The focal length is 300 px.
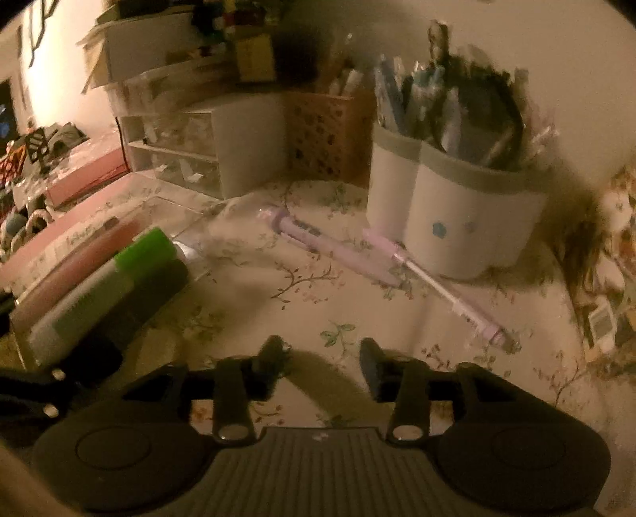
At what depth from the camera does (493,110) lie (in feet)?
0.472

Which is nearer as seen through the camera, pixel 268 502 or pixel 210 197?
pixel 268 502

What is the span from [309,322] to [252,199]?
0.145 meters

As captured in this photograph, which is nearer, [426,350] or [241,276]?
[426,350]

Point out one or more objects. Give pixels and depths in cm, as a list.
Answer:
- white pen holder (457, 223): 17.5 cm
- green cap (145, 251): 16.5 cm

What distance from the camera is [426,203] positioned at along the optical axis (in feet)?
0.612

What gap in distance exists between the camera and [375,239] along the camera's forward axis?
9.17 inches

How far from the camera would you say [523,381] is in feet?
0.478

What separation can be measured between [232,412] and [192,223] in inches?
9.25

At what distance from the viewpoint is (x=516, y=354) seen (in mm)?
160

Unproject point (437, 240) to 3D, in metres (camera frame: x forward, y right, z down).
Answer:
(0.192, 0.080, -0.025)

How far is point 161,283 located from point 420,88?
0.702ft

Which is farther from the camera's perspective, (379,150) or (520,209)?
(379,150)

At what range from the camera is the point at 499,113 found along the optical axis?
143mm

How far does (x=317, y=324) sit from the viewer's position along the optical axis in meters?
0.183

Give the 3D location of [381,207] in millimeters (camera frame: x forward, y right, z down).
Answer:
(227, 49, -55)

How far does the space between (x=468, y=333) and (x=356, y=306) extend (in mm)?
78

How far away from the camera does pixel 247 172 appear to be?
0.288 m
